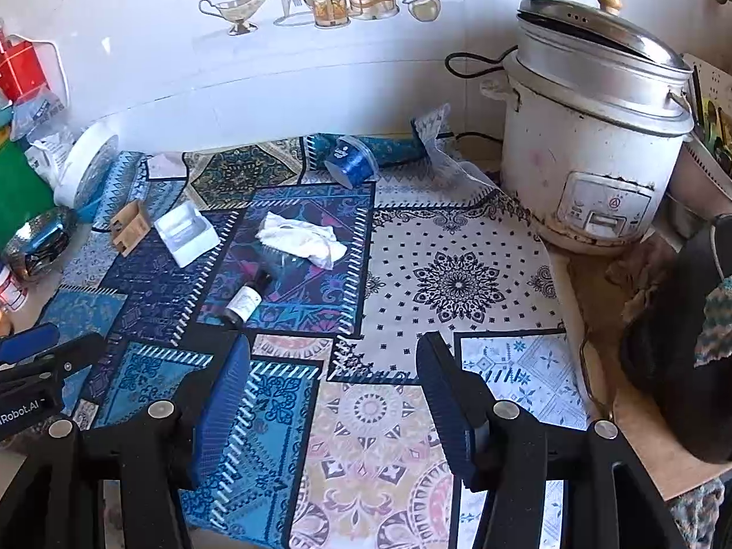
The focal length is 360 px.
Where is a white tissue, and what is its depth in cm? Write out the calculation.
Position in the image: (309, 241)
Opposite edges: (262, 221), (343, 254)
Size in the image = √((343 − 262)² + (254 − 221)²) = 87 px
Real size ≈ 10.2 cm
Depth = focal length × real size ÷ size in the image = 360 × 10.2 ÷ 87 = 42.2 cm
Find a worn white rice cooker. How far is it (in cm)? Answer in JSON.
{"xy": [599, 110], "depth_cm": 23.7}
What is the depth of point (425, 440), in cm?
26.8
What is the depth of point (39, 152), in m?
0.491
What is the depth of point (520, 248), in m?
0.399
